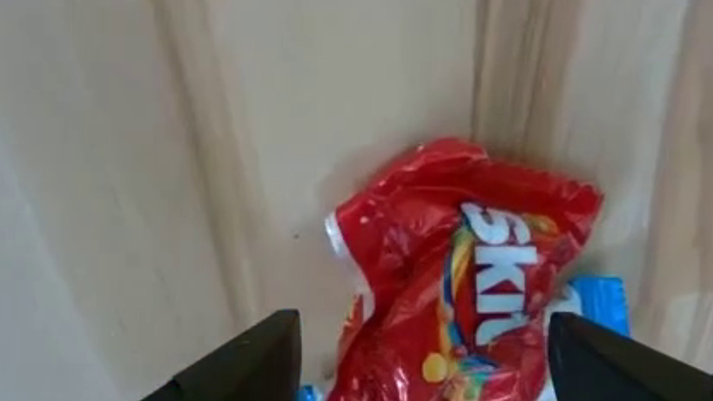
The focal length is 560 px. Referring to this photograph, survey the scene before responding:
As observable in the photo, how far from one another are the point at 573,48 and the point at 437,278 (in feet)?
0.175

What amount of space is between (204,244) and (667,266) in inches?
4.74

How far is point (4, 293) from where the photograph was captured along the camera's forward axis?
11.6cm

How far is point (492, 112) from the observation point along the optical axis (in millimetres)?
115

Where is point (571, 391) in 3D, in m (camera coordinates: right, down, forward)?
(0.037, 0.033, 0.092)

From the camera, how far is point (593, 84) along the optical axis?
11.6 centimetres

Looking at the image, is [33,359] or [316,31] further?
[33,359]

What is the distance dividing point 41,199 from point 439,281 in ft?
0.255

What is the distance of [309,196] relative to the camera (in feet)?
0.384

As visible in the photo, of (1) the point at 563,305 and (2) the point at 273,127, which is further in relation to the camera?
(1) the point at 563,305

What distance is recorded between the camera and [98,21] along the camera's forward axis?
0.095 m

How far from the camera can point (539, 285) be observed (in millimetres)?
111

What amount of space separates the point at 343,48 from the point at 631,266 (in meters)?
0.097

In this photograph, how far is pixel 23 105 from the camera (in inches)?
3.89

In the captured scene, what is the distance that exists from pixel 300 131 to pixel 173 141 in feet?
0.078

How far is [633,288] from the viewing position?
14.8 centimetres

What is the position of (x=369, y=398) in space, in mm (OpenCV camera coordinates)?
(3, 39, 108)

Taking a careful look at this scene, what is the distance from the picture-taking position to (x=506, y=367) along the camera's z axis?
0.415 feet

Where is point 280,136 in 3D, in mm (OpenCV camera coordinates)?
(-15, -12, 110)

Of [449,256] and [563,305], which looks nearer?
[449,256]

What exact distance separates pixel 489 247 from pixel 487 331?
0.017 meters
